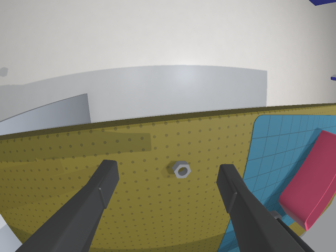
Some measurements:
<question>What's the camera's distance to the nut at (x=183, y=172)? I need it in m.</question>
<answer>About 0.164 meters</answer>
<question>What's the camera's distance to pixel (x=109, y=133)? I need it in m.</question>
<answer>About 0.138 meters</answer>
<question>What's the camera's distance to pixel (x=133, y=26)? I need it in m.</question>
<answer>About 0.770 meters</answer>
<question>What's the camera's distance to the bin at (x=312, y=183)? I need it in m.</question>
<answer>About 0.201 meters</answer>
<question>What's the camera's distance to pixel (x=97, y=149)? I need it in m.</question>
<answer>About 0.139 meters</answer>
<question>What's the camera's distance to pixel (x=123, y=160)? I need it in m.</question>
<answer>About 0.148 meters</answer>
